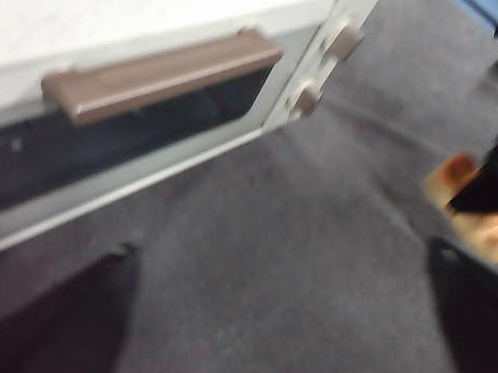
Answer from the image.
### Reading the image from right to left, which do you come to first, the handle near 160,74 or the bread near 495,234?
the bread

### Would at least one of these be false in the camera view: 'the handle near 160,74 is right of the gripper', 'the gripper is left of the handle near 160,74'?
yes

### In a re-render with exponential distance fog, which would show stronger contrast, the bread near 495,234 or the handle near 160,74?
the handle

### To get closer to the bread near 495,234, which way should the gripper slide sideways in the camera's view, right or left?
right

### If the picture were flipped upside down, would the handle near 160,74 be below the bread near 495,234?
yes

